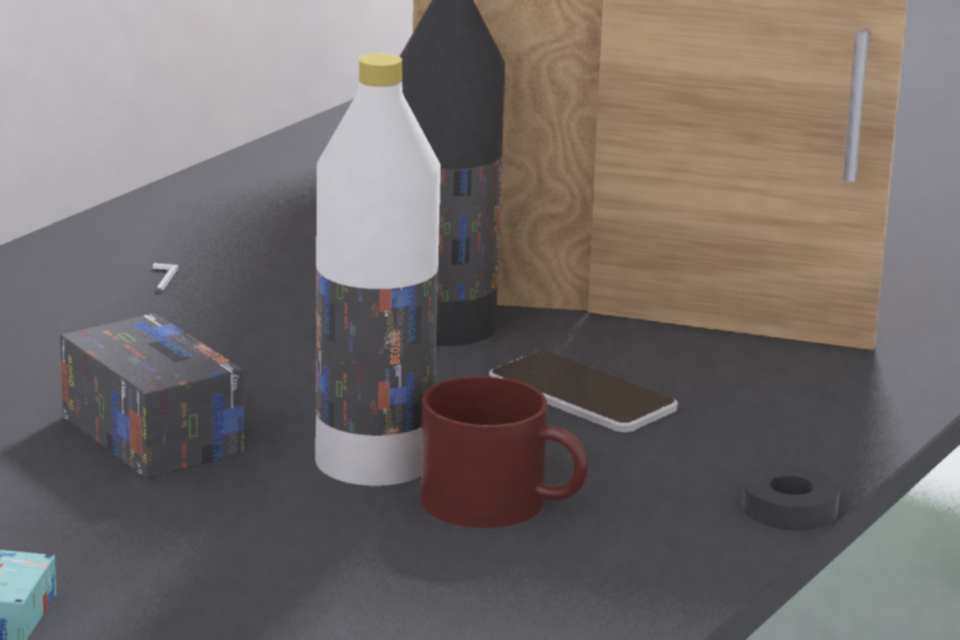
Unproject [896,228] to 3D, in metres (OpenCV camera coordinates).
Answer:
(0.396, -0.087, 2.410)

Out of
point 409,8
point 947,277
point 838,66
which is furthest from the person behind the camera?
point 409,8

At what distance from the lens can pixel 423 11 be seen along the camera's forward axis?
6.912 ft

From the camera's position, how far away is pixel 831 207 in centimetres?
208.6

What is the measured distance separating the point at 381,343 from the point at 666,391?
1.024ft

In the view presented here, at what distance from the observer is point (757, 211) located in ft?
6.91

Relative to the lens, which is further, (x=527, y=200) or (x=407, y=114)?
(x=527, y=200)

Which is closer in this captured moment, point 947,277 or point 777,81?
point 777,81

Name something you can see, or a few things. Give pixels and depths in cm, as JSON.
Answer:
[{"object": "bottle", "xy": [375, 284], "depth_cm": 180.0}, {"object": "phone", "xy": [588, 391], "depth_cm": 201.0}]

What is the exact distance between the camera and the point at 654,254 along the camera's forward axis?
7.036ft

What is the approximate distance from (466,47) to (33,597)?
2.035ft

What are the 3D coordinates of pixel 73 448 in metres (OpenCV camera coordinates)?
(-0.305, 0.096, 1.903)

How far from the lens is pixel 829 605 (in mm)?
3210

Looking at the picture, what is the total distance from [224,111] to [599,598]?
38.91 inches

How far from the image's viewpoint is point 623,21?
6.820ft

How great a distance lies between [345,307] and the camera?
5.946 ft

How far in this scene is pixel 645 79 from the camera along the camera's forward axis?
2.09 meters

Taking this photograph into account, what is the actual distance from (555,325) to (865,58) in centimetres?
35.6
